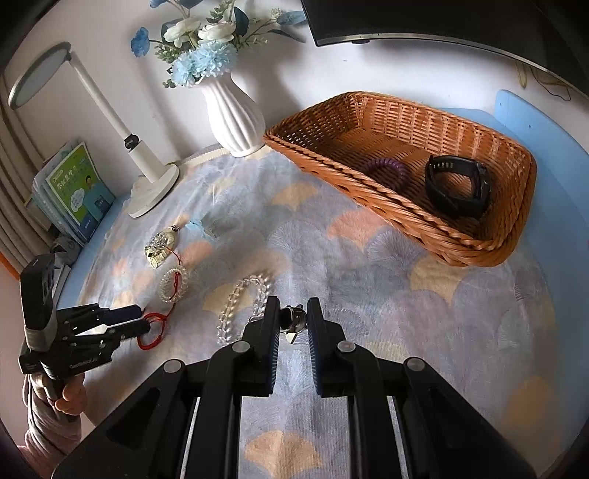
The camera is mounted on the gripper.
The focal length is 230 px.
The estimated distance from the surface at x=333, y=275 to the surface at x=124, y=136 is 50 cm.
Of the surface at x=320, y=124 and the surface at x=124, y=136, the camera is closer to the surface at x=320, y=124.
The nearer to the camera, of the surface at x=235, y=196 and the surface at x=179, y=282, is the surface at x=179, y=282.
Looking at the surface at x=333, y=275 and the surface at x=141, y=265, what sits nearer the lens is the surface at x=333, y=275.
The surface at x=242, y=346 lies at roughly 8 cm from the camera.
